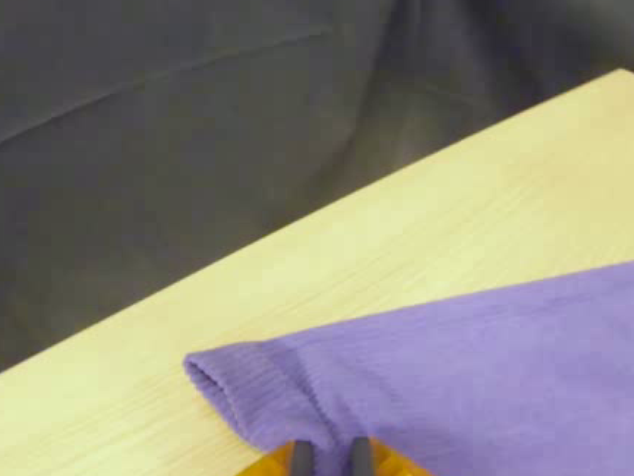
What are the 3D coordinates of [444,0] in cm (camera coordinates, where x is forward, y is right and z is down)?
(83.6, 26.0, -56.5)

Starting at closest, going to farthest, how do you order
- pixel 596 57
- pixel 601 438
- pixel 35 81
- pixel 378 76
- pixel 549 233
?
pixel 601 438
pixel 549 233
pixel 35 81
pixel 596 57
pixel 378 76

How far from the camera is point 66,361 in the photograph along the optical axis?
218 mm

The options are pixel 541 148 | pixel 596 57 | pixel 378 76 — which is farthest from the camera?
pixel 378 76

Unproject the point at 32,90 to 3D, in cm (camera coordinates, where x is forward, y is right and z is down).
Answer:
(51.5, -37.9, -22.7)

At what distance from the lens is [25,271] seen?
62.8 cm

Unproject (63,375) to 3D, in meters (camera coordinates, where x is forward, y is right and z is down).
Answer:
(0.211, -0.134, 0.080)

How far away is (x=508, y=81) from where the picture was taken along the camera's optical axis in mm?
834

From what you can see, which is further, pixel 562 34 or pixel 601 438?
pixel 562 34

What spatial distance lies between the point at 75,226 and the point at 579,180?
0.667 m

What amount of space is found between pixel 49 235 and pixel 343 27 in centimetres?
64.7

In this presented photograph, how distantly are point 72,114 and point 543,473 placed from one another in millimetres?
675

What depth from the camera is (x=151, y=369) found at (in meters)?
0.212

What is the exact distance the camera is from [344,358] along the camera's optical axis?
194mm

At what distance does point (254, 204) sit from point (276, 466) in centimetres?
77.5

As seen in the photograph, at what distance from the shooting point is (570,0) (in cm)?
61.9

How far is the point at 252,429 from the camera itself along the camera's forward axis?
6.16 inches

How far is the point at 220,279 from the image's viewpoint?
0.259 metres

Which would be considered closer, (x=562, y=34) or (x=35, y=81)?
(x=35, y=81)

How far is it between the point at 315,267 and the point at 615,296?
0.546 feet

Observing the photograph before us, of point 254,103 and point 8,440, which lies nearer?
point 8,440

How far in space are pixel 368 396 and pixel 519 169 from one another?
0.238m

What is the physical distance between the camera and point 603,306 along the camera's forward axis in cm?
20.4
